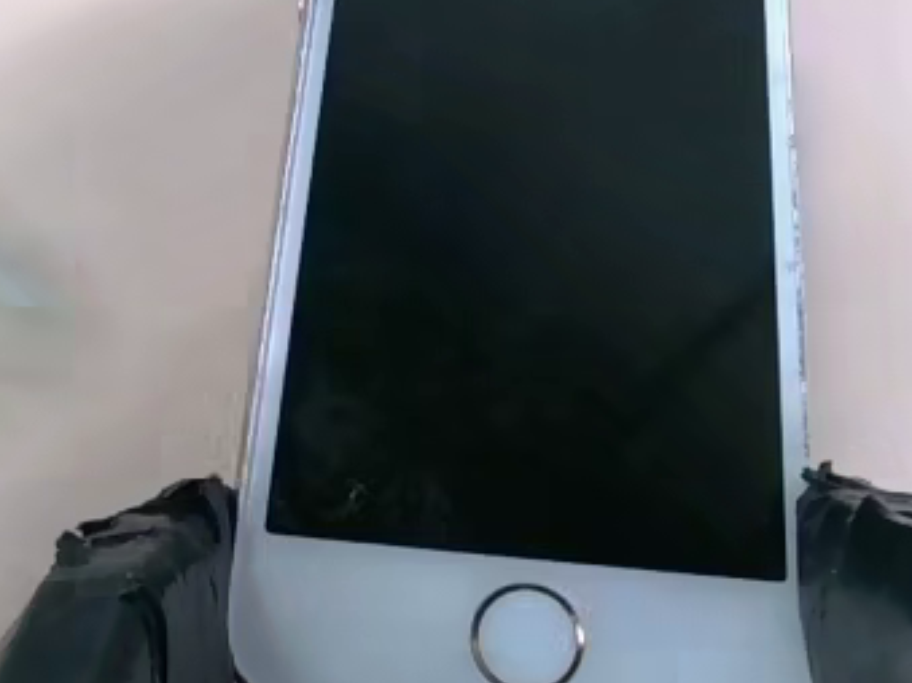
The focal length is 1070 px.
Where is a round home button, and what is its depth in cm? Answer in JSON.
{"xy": [531, 638], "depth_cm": 9.7}
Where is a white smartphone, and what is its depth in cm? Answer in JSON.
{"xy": [523, 469], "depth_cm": 10.2}
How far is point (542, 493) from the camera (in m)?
0.10
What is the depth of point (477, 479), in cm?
10.1
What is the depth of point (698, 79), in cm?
12.0
